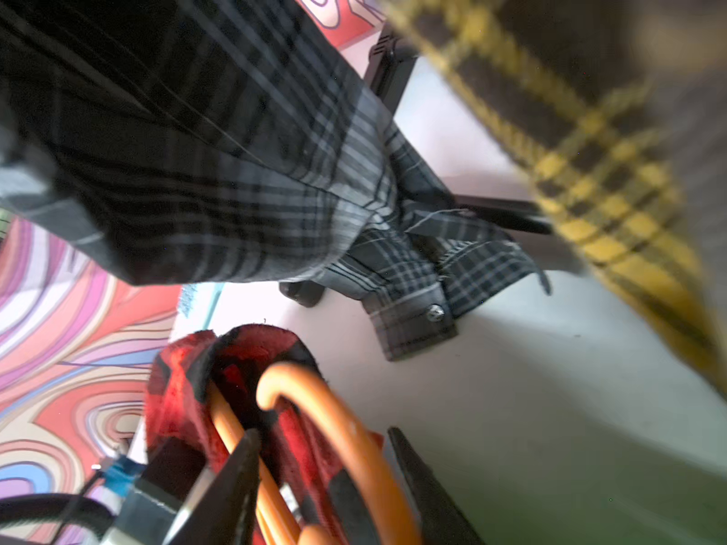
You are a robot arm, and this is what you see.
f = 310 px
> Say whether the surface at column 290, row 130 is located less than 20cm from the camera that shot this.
Yes
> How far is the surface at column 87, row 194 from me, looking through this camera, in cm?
7.1cm
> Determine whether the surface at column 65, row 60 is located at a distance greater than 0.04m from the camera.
Yes
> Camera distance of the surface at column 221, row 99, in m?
0.100m
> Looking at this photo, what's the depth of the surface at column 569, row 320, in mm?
205mm
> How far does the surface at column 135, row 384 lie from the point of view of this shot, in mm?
551mm
